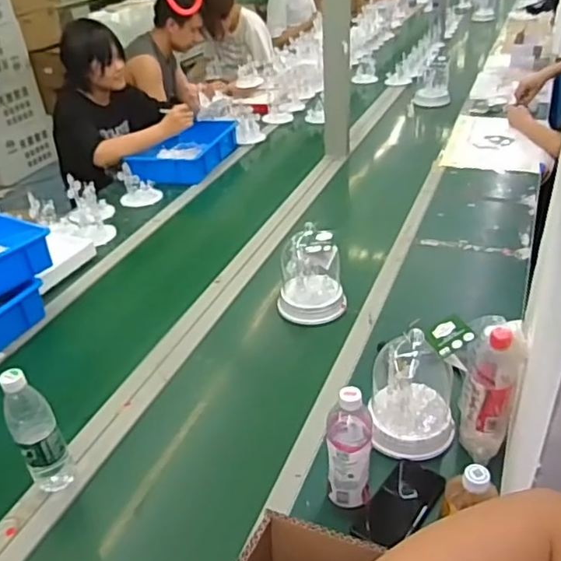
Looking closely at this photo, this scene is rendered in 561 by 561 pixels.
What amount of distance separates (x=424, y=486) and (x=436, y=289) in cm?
59.6

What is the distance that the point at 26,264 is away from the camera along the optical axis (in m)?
1.335

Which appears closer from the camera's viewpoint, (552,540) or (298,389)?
(552,540)

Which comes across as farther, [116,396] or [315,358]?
[315,358]

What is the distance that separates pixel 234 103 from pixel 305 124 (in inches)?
12.88

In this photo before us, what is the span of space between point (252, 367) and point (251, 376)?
0.069 ft

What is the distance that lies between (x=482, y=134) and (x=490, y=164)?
299 millimetres

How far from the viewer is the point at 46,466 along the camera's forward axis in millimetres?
911

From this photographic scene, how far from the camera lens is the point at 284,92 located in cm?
268.5

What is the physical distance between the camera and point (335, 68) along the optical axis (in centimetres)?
196.7

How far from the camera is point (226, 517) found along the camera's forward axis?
1216mm

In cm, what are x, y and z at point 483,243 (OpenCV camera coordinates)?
(53.2, -9.4, 154.9)

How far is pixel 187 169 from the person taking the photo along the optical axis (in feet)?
6.395

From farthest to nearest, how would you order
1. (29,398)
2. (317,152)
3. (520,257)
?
(317,152)
(520,257)
(29,398)

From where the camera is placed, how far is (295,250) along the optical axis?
129.3 cm

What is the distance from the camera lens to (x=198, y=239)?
1.992 metres

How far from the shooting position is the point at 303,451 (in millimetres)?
985

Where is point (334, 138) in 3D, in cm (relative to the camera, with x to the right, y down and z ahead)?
(18.6, -48.5, 208.3)

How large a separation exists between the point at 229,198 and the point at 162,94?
2.426 feet

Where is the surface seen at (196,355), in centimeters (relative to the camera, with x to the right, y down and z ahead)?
(-17.2, 15.6, 120.8)

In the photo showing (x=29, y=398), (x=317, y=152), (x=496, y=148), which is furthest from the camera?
(x=317, y=152)

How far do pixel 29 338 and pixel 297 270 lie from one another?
62.2 cm

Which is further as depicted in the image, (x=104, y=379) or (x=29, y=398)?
(x=104, y=379)
